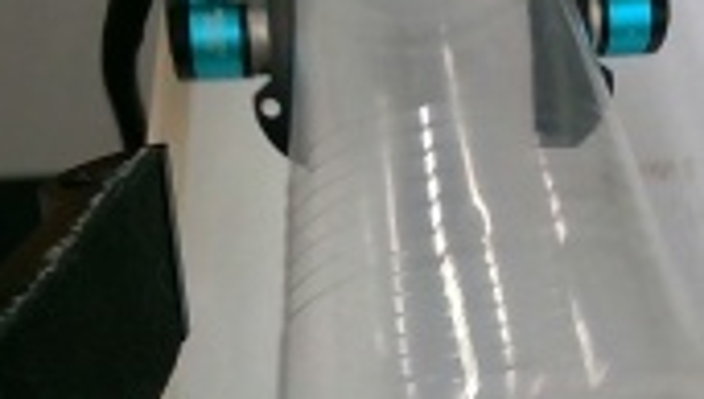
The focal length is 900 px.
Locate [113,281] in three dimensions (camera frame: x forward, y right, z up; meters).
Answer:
(0.085, -0.022, -0.007)

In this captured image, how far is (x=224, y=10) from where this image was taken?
165mm

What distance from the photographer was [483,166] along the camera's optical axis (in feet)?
0.387

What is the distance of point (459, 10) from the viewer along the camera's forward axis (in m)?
0.134

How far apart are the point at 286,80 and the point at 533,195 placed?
0.210 ft

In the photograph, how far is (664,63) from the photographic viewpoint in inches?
12.45

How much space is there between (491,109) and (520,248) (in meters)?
0.023

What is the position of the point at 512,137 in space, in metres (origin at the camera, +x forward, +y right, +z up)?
(0.120, 0.022, 0.008)

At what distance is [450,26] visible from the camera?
5.21 inches

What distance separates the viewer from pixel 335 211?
12.5 cm

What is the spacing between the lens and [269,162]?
30.6 cm

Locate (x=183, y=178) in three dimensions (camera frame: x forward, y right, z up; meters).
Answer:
(0.305, -0.055, 0.007)

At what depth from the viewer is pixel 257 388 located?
0.846ft

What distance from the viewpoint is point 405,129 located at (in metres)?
0.124
